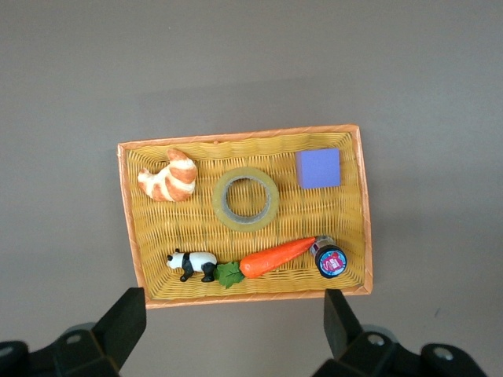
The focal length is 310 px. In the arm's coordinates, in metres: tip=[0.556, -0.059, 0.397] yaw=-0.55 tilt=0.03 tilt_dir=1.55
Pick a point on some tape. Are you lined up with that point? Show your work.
Tape: at (238, 223)
Going straight down, the gripper lands at: (252, 212)
Gap right in the image ≈ -0.023 m
Gap up in the image ≈ -0.012 m
Image right, in the arm's axes = (cos(yaw), sin(yaw)) = (cos(-0.55), sin(-0.55)) = (0.853, -0.523)
Image up, in the arm's axes = (-sin(yaw), cos(yaw)) = (0.523, 0.853)
Move = gap right × image right + gap up × image up = -0.023 × (0.853, -0.523) + (-0.012) × (0.523, 0.853) = (-0.026, 0.002) m
Goal = tip + move = (0.556, -0.059) + (-0.026, 0.002) = (0.530, -0.057) m
Distance to move = √((-0.026)² + 0.002²) = 0.026 m
Lined up (within 0.02 m)? 0.026 ≥ 0.02, so no
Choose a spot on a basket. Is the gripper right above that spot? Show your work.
Basket: at (161, 227)
Going straight down, the gripper lands at: (252, 212)
Gap right in the image ≈ -0.169 m
Gap up in the image ≈ -0.024 m
Image right, in the arm's axes = (cos(yaw), sin(yaw)) = (cos(-0.55), sin(-0.55)) = (0.853, -0.523)
Image up, in the arm's axes = (-sin(yaw), cos(yaw)) = (0.523, 0.853)
Move = gap right × image right + gap up × image up = -0.169 × (0.853, -0.523) + (-0.024) × (0.523, 0.853) = (-0.157, 0.068) m
Goal = tip + move = (0.556, -0.059) + (-0.157, 0.068) = (0.399, 0.009) m
Distance to move = √((-0.157)² + 0.068²) = 0.171 m
Lined up (within 0.02 m)? 0.171 ≥ 0.02, so no
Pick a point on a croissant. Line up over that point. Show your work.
Croissant: at (174, 184)
Going straight down, the gripper lands at: (252, 212)
Gap right in the image ≈ -0.128 m
Gap up in the image ≈ 0.058 m
Image right, in the arm's axes = (cos(yaw), sin(yaw)) = (cos(-0.55), sin(-0.55)) = (0.853, -0.523)
Image up, in the arm's axes = (-sin(yaw), cos(yaw)) = (0.523, 0.853)
Move = gap right × image right + gap up × image up = -0.128 × (0.853, -0.523) + 0.058 × (0.523, 0.853) = (-0.079, 0.116) m
Goal = tip + move = (0.556, -0.059) + (-0.079, 0.116) = (0.477, 0.057) m
Distance to move = √((-0.079)² + 0.116²) = 0.140 m
Lined up before the move (within 0.02 m)? 0.140 ≥ 0.02, so no
